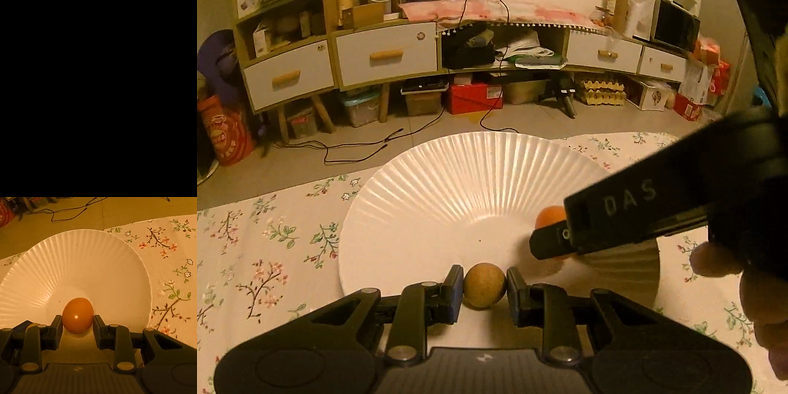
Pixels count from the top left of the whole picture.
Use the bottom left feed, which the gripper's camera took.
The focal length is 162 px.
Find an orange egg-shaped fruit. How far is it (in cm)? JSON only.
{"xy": [78, 315], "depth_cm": 14.4}
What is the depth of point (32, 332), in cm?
9.0
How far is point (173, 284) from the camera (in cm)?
16.5
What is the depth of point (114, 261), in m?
0.183
